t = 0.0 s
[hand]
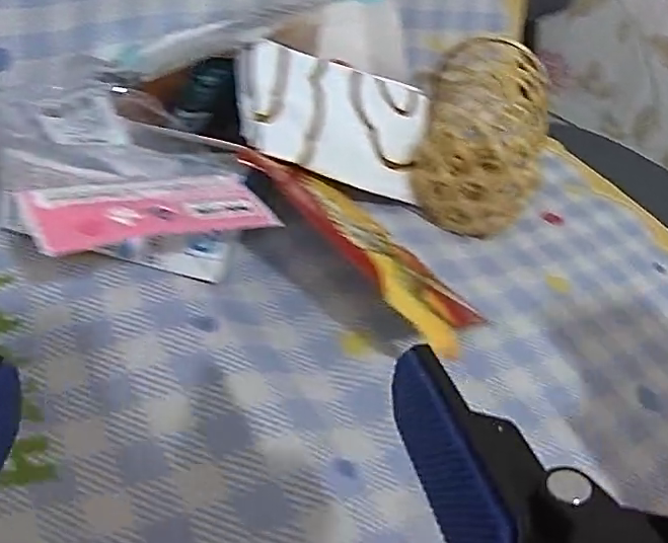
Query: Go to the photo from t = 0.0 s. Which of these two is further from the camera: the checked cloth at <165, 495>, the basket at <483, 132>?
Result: The basket
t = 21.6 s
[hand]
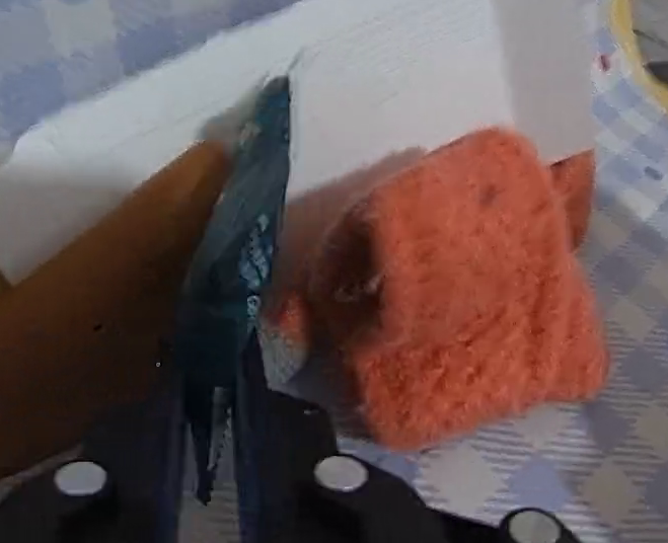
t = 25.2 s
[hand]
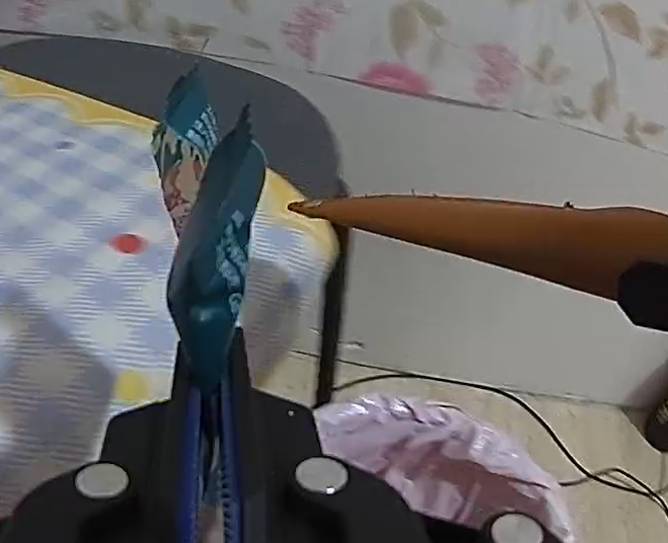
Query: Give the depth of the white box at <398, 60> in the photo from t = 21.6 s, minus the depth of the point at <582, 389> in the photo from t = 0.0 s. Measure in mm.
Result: -129 mm
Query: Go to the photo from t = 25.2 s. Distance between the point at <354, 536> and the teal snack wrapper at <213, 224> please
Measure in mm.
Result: Roughly 50 mm
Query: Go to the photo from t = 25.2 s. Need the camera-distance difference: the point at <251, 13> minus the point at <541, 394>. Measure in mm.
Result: Roughly -310 mm
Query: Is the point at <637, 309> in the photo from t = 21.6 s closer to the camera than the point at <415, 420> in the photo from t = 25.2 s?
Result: Yes
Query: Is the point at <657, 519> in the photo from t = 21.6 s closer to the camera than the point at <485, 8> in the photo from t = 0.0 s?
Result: Yes
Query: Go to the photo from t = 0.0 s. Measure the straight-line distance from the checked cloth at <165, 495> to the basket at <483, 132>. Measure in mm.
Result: Roughly 237 mm
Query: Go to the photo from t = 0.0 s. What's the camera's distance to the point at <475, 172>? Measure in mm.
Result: Roughly 324 mm
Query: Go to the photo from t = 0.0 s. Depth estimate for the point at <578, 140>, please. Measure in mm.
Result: Roughly 518 mm
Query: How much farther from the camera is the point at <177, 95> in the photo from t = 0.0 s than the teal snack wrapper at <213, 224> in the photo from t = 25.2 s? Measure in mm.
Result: 229 mm
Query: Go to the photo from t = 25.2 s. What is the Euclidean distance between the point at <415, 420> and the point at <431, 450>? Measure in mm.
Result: Roughly 33 mm
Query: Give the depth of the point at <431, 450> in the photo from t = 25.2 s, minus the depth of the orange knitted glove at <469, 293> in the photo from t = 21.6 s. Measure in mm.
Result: 365 mm
